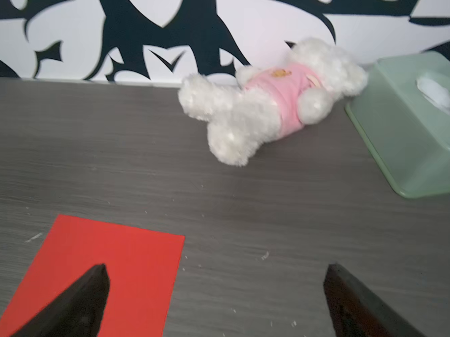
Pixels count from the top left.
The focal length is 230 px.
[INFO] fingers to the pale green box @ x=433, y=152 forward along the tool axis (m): 0.188
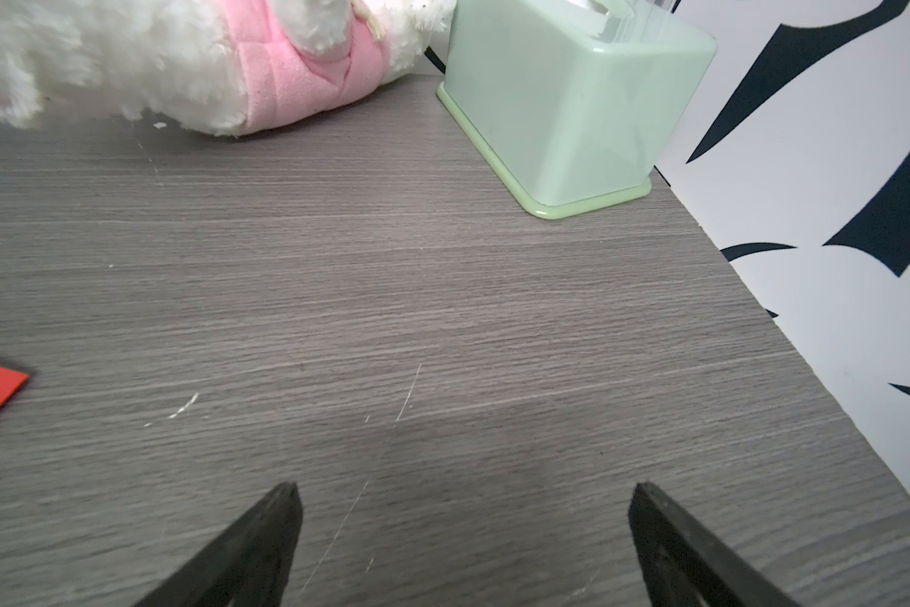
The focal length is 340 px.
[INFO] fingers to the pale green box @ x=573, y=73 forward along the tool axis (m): 0.175
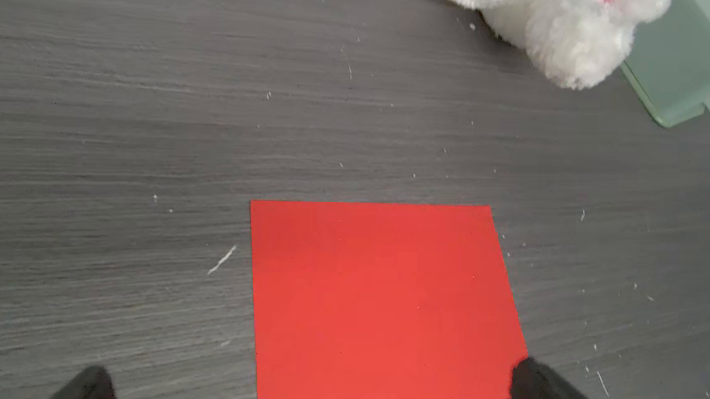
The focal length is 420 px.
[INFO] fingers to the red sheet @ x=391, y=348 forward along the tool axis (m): 0.135
